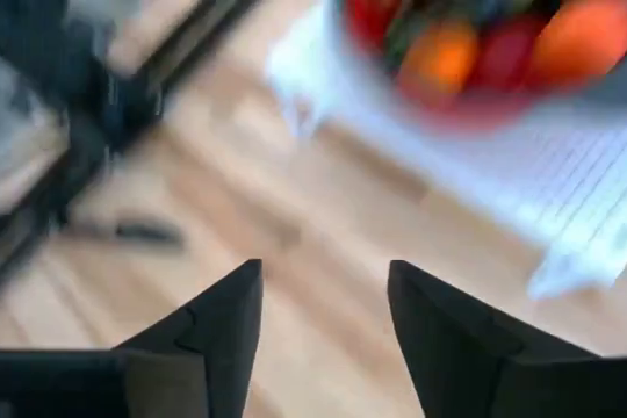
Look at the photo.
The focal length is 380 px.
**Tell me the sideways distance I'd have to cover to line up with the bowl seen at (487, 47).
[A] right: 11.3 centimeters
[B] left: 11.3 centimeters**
A

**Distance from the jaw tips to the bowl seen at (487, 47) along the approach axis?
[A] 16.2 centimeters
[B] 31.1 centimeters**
A

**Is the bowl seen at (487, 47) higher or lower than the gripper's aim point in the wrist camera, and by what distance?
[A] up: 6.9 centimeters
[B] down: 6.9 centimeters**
A

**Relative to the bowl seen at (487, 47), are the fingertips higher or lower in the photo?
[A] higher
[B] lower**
B

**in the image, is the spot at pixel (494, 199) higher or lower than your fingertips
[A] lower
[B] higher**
B

